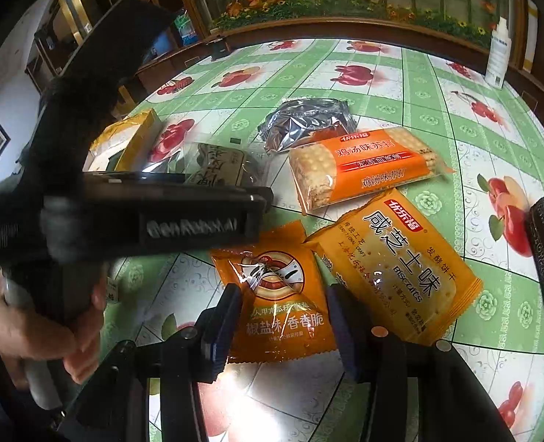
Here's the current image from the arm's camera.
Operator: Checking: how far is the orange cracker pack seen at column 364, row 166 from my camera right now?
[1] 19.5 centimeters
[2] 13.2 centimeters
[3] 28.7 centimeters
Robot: [2] 13.2 centimeters
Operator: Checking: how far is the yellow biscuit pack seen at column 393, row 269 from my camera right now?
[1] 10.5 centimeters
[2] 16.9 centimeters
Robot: [1] 10.5 centimeters
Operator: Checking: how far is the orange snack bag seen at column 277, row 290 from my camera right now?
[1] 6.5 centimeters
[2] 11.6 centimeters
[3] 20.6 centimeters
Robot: [2] 11.6 centimeters
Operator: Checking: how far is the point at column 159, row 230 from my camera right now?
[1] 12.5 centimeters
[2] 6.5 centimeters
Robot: [2] 6.5 centimeters
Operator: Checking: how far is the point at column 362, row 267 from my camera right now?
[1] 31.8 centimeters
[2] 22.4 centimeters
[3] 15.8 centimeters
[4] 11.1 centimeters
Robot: [4] 11.1 centimeters
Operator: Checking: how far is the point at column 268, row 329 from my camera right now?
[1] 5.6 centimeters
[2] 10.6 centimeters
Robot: [2] 10.6 centimeters
